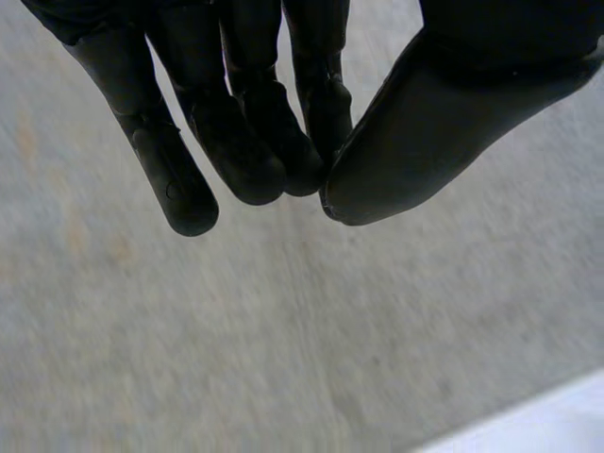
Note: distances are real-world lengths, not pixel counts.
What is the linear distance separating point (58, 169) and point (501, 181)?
0.79m

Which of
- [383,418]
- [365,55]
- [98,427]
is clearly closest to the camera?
[98,427]

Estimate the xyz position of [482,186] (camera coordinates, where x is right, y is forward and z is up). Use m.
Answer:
(0.361, 0.740, 0.087)

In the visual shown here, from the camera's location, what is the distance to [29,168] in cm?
51.6

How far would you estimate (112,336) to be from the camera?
0.50 meters

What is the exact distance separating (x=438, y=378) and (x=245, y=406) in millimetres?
327

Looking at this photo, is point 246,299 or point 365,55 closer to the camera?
point 246,299

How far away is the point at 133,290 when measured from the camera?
0.52 metres

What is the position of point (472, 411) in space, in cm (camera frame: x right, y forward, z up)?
(29.2, 63.3, -31.3)

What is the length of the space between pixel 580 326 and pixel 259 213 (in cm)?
68.4

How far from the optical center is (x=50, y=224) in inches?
20.08

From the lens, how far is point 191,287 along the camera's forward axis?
54.5 cm

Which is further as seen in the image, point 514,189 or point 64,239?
point 514,189

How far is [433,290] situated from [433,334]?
7.7 centimetres

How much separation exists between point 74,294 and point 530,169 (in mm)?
878

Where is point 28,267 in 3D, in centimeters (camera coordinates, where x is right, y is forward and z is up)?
(-36.8, 49.3, -5.1)

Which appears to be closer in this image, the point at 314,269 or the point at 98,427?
the point at 98,427

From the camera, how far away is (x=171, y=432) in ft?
1.64

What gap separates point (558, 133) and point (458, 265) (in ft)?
1.43

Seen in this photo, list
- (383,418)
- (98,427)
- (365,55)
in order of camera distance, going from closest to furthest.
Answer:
1. (98,427)
2. (383,418)
3. (365,55)

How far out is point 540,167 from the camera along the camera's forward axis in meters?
0.80

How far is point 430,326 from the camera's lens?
64.4cm

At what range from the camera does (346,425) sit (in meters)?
0.57
